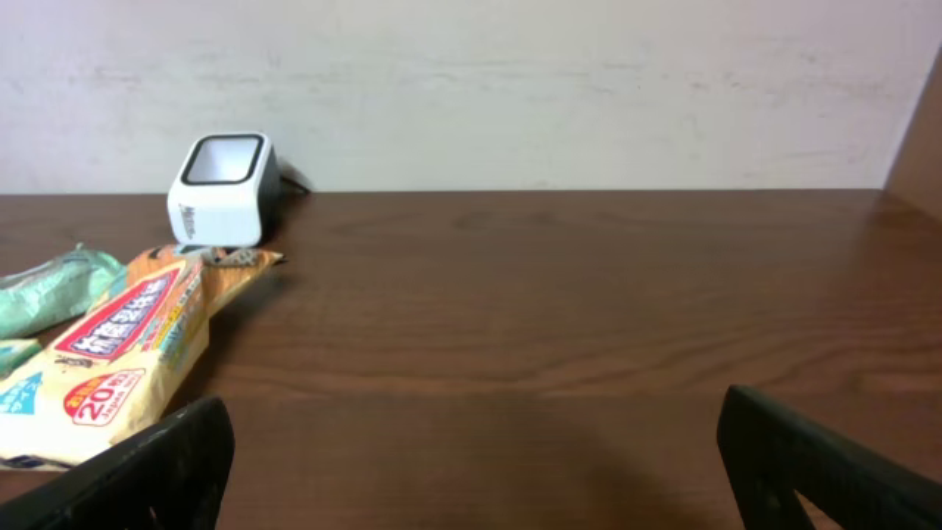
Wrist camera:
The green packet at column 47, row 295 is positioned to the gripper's left.
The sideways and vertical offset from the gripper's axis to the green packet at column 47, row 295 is 33.0 cm to the left and 10.5 cm down.
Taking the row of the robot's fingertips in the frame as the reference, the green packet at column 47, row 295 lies above it.
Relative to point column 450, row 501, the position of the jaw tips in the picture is higher.
